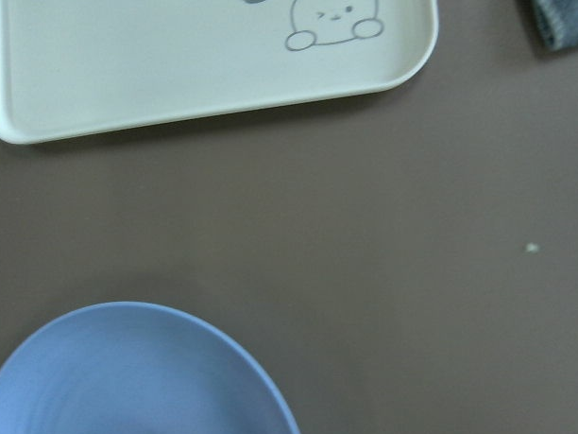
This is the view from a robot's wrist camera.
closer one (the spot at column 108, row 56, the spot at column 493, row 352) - the spot at column 493, row 352
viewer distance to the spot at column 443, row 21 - 26.1 cm
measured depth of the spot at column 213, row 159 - 28.5 cm
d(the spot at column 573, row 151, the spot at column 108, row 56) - 30.0 cm
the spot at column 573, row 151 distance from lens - 24.4 cm
